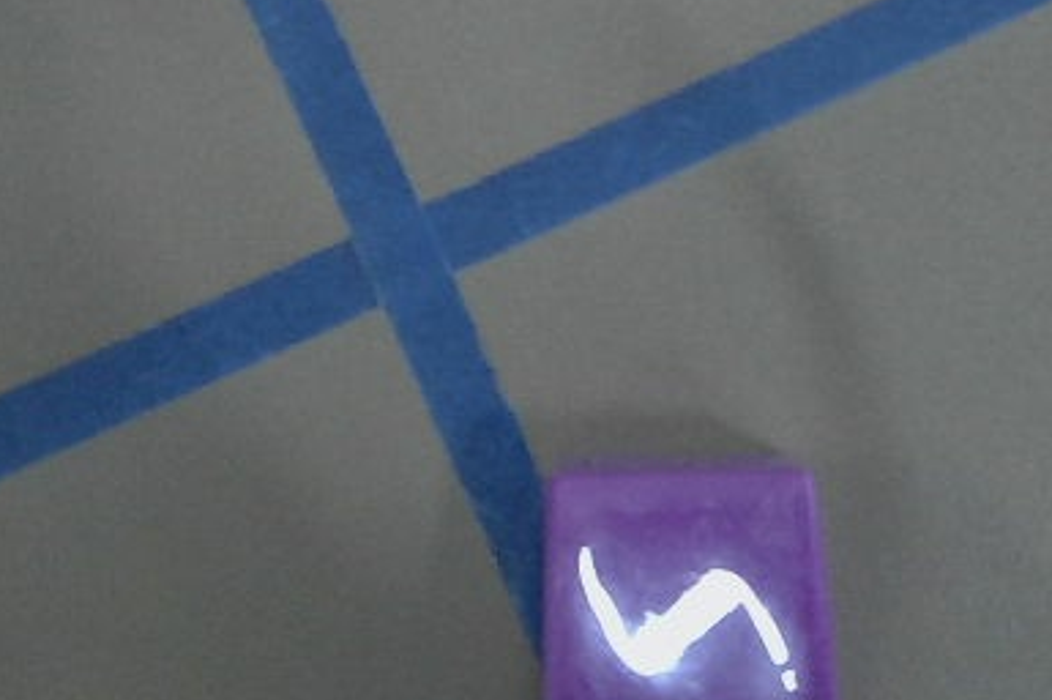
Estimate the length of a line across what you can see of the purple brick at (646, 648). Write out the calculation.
True size ≈ 3.2 cm
Opposite edges: (544, 650), (829, 646)
Size in pixels = √((829 − 544)² + (650 − 646)²) = 285 px
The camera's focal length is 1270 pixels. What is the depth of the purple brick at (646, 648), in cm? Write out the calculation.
Depth = focal length × true size ÷ size in pixels = 1270 × 3.2 ÷ 285 = 14.3 cm
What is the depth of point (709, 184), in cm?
16.9
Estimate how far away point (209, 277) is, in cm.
16.8
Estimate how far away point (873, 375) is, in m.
0.167
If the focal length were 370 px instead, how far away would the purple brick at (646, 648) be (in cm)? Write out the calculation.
Depth = focal length × true size ÷ size in pixels = 370 × 3.2 ÷ 285 = 4.2 cm
